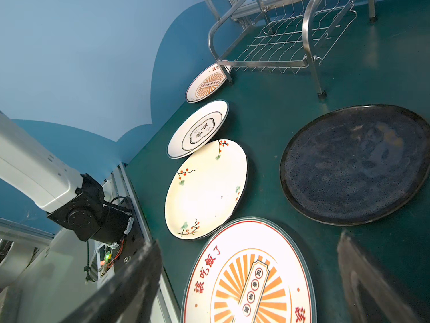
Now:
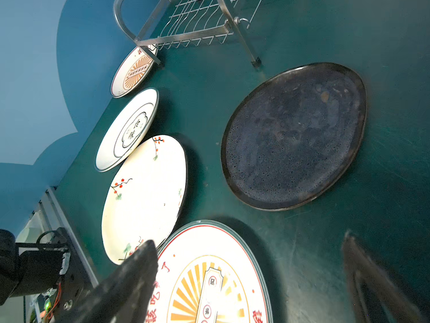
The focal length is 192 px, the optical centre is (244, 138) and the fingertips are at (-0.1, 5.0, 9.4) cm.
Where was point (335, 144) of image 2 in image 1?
[396, 179]
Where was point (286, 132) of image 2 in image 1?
[346, 159]
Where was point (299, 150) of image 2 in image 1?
[358, 177]
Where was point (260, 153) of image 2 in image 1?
[318, 173]
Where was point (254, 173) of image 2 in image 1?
[310, 188]
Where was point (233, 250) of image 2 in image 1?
[283, 251]
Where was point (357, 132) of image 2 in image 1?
[420, 172]
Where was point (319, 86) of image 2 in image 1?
[384, 125]
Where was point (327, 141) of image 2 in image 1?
[388, 174]
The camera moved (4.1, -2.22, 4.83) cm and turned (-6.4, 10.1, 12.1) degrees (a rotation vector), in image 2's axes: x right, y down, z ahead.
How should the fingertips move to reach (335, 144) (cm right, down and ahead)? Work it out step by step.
Same point in image 1: (396, 179)
Lens distortion: small, but non-square pixels can throw off triangulation
Depth ~ 20.9 cm
Right of the camera = (x - centre x) * depth / focal length = (335 - 244) * 20.9 / 192 = 9.9 cm
Down from the camera = (y - centre y) * depth / focal length = (144 - 138) * 20.9 / 192 = 0.7 cm
From the fingertips = (right, down, depth) - fingertips = (9.9, 0.7, 20.9) - (-0.1, 5.0, 9.4) = (10.0, -4.3, 11.5) cm
If I closed now, would that point be between the fingertips? no
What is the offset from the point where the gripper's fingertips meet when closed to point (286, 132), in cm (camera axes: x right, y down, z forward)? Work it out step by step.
Same point in image 1: (346, 159)
Lens distortion: small
Corrected for the turn = (346, 159) rotated by (6.4, -10.1, -12.1) degrees = (306, 120)
Disparity in x = 306 - 286 = 20 px
Pixels from centre = 306 - 244 = 62 px
Depth = (focal length * move right - pixels from centre * move ahead) / disparity = (192 * 4.1 - 62 * 4.83) / 20 = (787.2 - 299.46) / 20 = 487.74 / 20 = 24.4 cm
Right of the camera = (x - centre x) * depth / focal length = (286 - 244) * 24.4 / 192 = 5.3 cm
Down from the camera = (y - centre y) * depth / focal length = (132 - 138) * 24.4 / 192 = -0.8 cm
From the fingertips = (right, down, depth) - fingertips = (5.3, -0.8, 24.4) - (-0.1, 5.0, 9.4) = (5.4, -5.8, 15.0) cm
If I closed now, would that point be between the fingertips? no
